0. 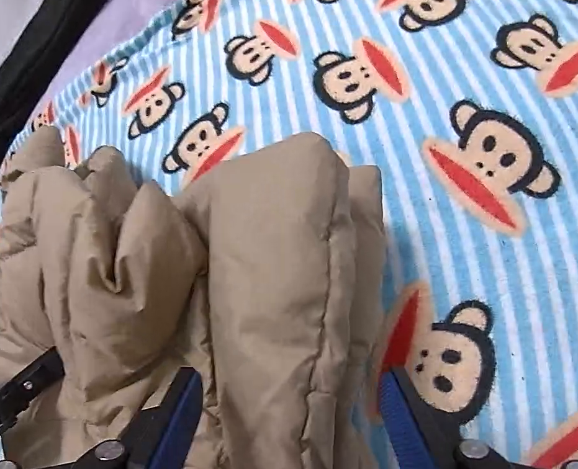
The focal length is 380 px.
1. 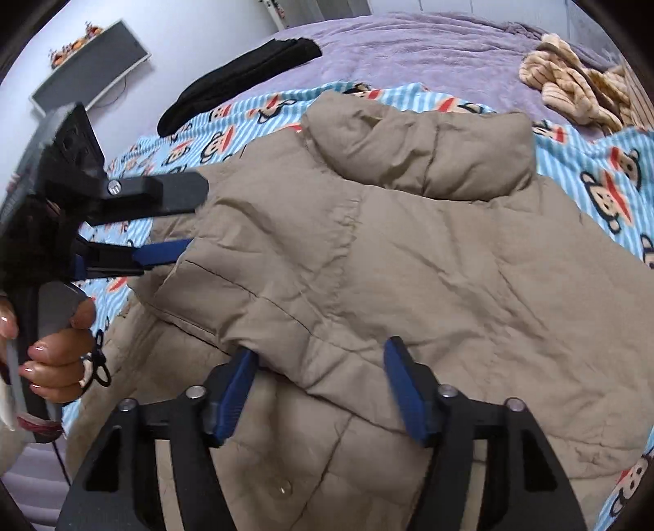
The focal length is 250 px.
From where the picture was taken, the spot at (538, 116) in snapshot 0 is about 7.9 inches away.
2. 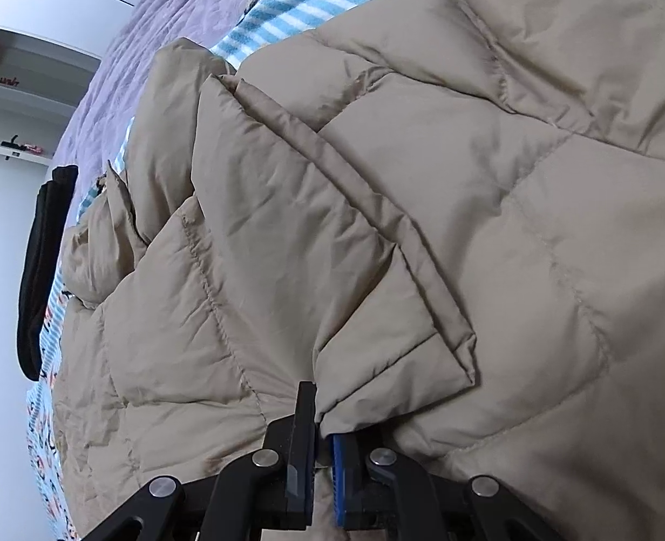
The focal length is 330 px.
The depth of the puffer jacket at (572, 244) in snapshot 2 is 2.6 inches.
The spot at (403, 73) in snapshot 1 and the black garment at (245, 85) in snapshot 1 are 14.8 inches apart.
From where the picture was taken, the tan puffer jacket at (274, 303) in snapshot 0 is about 5.5 inches away.
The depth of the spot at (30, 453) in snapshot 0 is 6.8 inches.
